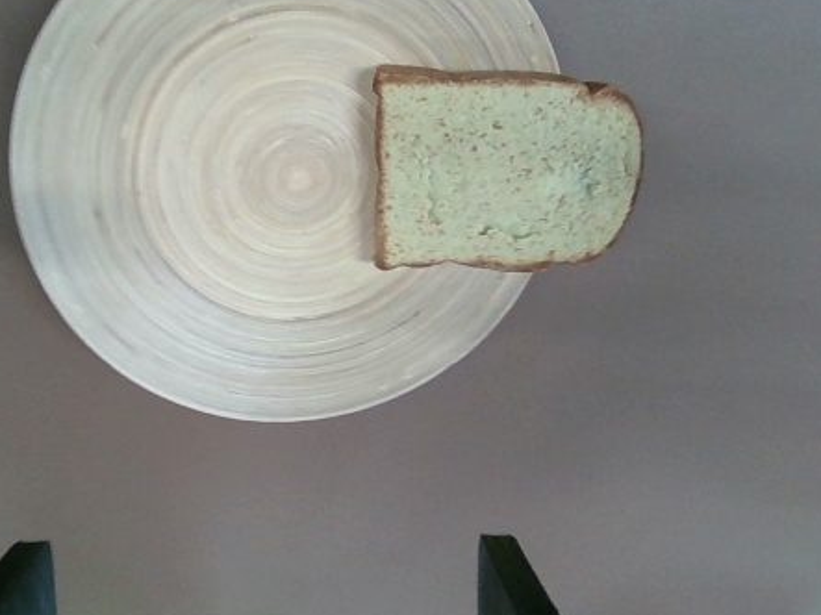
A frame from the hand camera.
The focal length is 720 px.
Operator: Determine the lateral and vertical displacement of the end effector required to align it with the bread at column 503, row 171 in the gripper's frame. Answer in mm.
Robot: Right by 112 millimetres and up by 101 millimetres
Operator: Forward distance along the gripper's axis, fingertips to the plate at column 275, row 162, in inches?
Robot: About 10.0 inches
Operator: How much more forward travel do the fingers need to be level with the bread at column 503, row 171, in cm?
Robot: About 23.5 centimetres
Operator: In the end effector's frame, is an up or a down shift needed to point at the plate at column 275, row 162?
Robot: Up
